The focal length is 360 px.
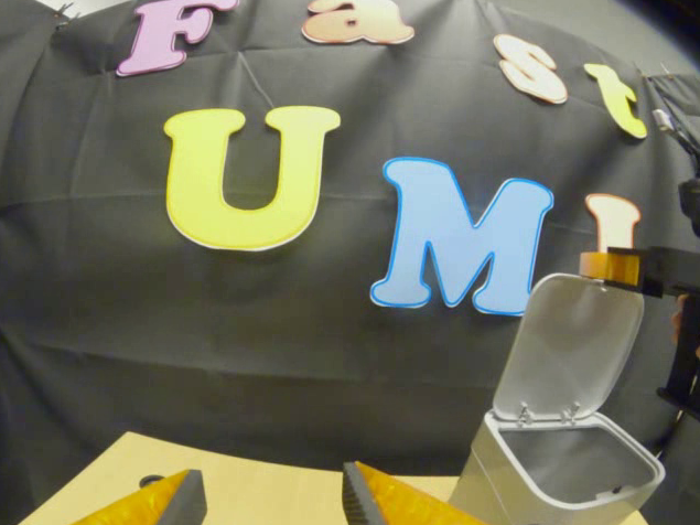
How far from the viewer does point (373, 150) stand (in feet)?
2.308

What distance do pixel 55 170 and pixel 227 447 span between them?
88.4 cm

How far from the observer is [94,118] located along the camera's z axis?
2.092 ft

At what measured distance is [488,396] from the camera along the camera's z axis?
706 mm

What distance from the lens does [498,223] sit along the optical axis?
72.0 centimetres

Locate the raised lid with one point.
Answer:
(575, 346)

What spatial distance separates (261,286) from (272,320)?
8.0 cm

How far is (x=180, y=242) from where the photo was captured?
653mm

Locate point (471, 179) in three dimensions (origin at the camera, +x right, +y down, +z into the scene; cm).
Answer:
(26.7, -20.8, 71.9)

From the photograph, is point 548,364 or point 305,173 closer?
point 548,364

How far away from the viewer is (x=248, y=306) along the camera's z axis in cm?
66.8

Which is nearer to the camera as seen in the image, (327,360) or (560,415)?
(560,415)

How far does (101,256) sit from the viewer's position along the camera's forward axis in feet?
2.067

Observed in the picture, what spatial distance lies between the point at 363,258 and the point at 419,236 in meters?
0.127

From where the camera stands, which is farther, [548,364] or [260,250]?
[260,250]

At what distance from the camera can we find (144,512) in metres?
0.076

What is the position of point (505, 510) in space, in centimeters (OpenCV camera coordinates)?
(17.7, 25.9, 24.4)

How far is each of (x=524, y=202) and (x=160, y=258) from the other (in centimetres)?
80.2
